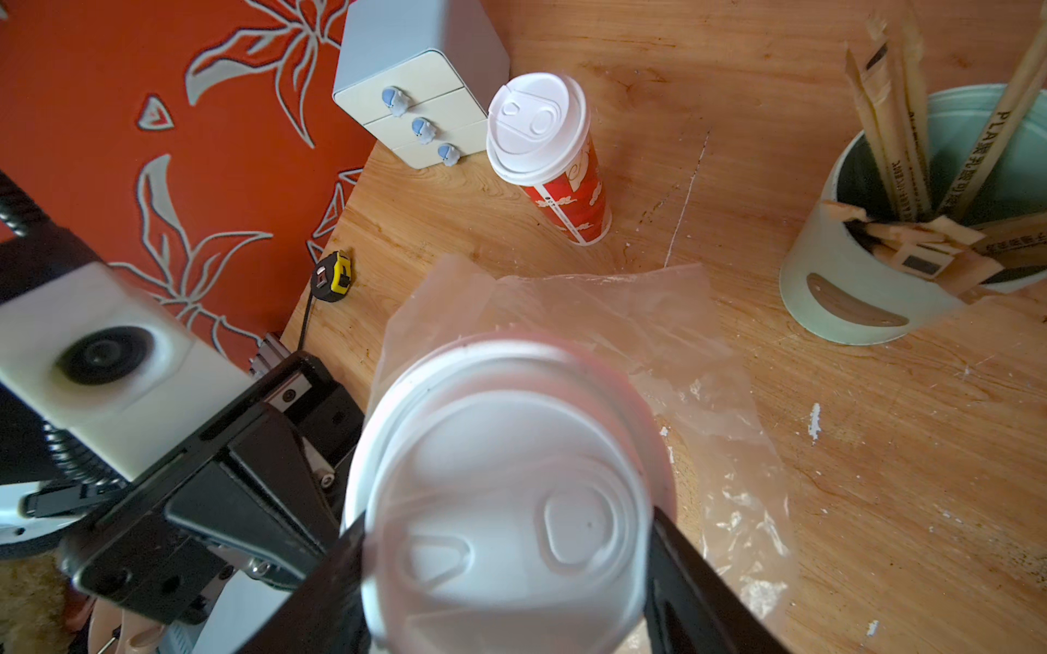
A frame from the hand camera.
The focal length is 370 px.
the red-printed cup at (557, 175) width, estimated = 8.5 centimeters
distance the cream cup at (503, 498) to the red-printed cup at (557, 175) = 25.6 centimeters
